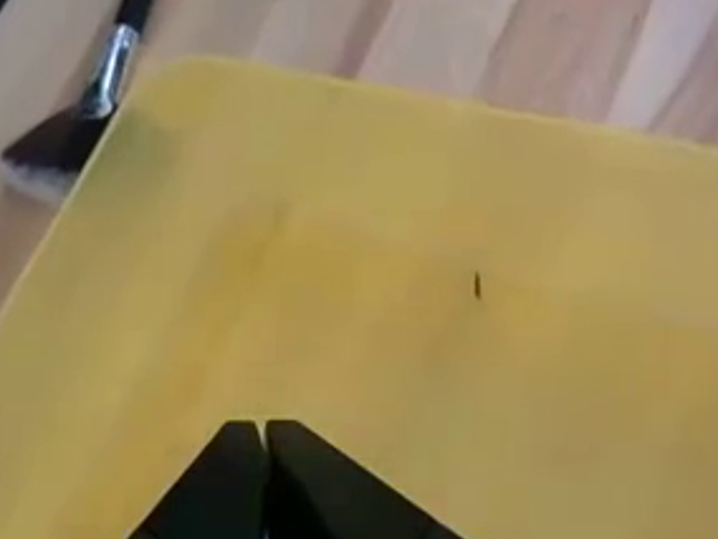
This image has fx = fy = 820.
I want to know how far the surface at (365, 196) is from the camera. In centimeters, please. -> around 26.3 cm
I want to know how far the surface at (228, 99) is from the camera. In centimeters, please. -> around 24.3 cm
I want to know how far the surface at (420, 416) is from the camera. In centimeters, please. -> around 24.5 cm
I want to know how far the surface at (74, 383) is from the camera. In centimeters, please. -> around 24.8 cm
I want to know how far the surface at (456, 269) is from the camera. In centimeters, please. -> around 26.5 cm
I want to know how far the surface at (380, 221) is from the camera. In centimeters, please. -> around 27.0 cm
